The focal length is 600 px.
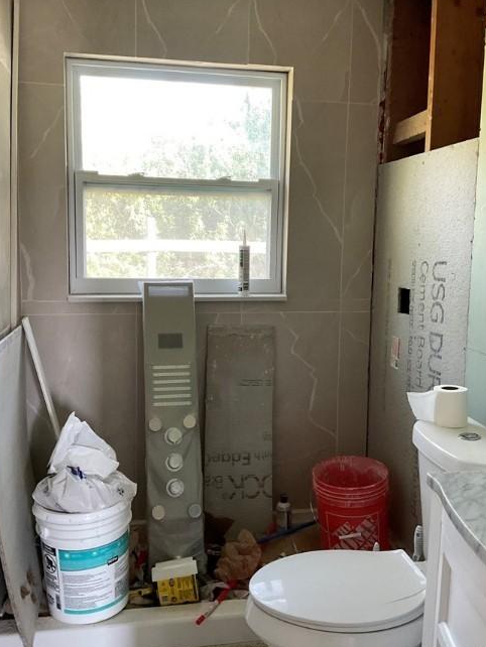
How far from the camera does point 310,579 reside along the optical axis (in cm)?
158

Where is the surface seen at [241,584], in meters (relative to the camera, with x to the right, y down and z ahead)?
(-0.01, 0.95, 2.20)

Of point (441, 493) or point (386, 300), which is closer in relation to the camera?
point (441, 493)

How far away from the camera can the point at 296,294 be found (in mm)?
2617

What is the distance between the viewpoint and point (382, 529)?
2347 millimetres

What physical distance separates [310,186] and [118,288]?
93 centimetres

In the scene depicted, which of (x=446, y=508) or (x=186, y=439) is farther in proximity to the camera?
(x=186, y=439)

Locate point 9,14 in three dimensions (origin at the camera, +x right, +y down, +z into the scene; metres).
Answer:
(-0.86, -1.14, 2.21)

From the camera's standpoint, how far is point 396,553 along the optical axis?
5.52 feet

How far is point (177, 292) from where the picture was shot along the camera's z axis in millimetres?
2336

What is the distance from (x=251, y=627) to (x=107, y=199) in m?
1.73

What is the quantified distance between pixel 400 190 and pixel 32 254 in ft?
4.90

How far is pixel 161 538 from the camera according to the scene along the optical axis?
2.22 metres

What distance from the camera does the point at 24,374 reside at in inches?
93.9

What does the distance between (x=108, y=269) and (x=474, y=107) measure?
1.57 metres

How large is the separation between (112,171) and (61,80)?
40 centimetres

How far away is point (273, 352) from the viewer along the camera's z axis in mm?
2623

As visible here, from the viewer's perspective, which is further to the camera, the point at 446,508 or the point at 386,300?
the point at 386,300

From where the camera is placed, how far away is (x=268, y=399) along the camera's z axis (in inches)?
103

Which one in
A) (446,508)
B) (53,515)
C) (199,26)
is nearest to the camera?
(446,508)

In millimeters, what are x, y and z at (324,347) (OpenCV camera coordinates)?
(362, 105, 2673)

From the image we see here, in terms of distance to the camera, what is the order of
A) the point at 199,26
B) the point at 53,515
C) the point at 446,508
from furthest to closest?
the point at 199,26 → the point at 53,515 → the point at 446,508

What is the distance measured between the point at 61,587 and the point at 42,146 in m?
1.61
